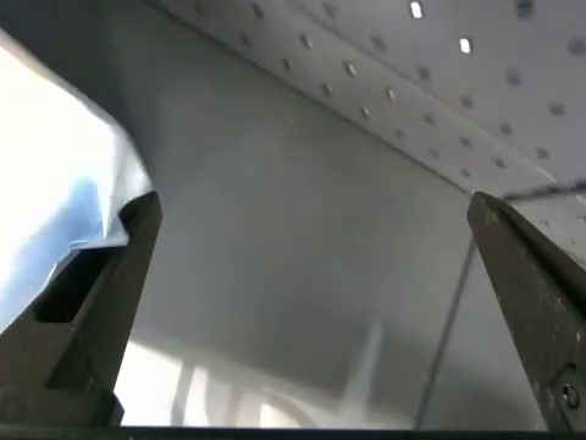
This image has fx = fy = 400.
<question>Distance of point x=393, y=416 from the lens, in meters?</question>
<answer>0.231</answer>
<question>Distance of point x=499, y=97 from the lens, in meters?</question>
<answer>0.185</answer>
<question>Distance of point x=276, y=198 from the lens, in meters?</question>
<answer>0.220</answer>
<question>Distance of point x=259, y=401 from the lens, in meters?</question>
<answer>0.203</answer>
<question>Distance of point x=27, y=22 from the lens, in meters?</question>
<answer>0.193</answer>
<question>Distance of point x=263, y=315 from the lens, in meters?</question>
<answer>0.209</answer>
